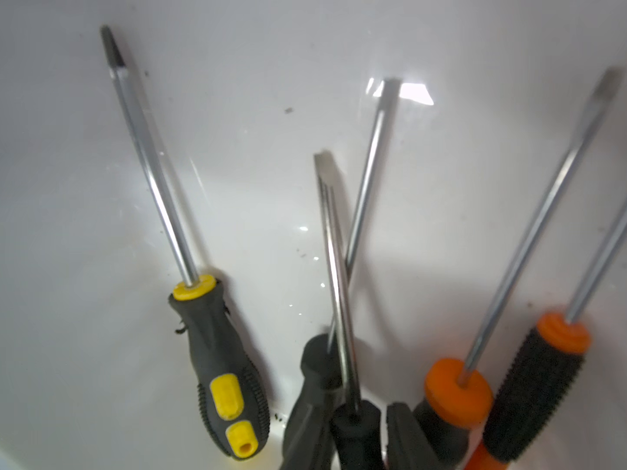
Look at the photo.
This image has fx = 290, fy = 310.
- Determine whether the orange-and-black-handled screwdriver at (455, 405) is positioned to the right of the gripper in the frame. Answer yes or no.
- yes
